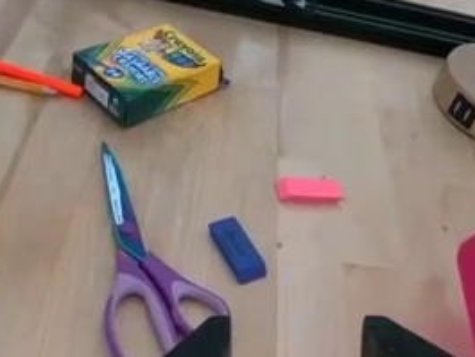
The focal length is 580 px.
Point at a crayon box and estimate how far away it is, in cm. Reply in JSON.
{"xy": [147, 74], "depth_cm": 45.8}
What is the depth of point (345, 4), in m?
0.626
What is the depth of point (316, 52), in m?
0.579
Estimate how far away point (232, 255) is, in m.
0.381
